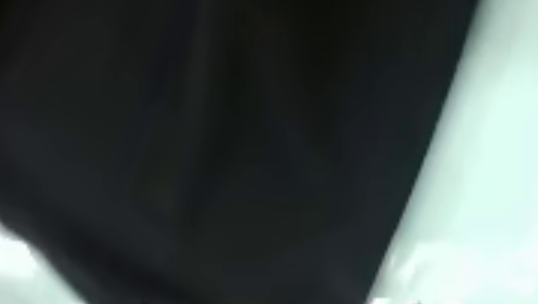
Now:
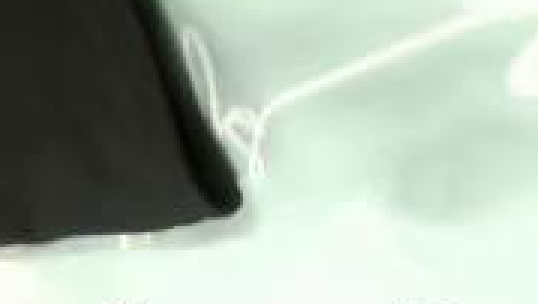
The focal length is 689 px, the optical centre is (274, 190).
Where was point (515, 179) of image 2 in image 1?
out of view
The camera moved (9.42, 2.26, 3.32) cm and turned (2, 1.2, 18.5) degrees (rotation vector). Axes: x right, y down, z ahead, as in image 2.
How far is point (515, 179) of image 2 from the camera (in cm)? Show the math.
Same point in image 1: out of view, so can't triangulate
Depth ~ 17.2 cm
